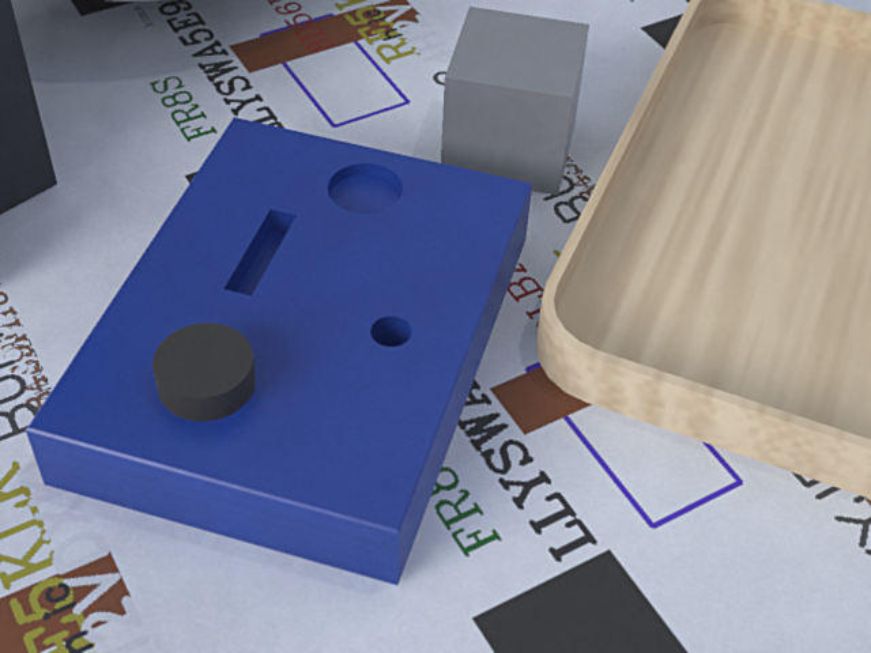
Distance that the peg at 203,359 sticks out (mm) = 8 millimeters
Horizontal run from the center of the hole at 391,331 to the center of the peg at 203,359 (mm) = 42 millimeters
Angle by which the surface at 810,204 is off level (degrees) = 0°
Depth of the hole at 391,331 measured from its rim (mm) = 9 millimeters
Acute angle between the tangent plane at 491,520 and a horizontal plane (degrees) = 0°
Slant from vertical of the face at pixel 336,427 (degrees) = 90°
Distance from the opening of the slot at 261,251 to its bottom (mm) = 7 millimeters
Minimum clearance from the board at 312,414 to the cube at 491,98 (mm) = 17 millimeters
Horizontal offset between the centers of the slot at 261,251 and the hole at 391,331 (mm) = 39 millimeters
